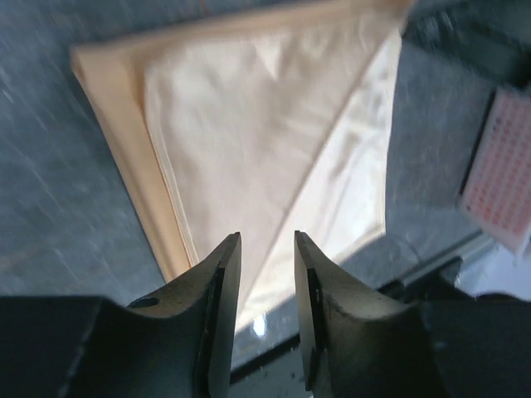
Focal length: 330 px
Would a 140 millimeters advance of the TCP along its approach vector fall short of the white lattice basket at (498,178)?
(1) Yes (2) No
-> (1) Yes
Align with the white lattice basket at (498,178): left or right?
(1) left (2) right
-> (2) right
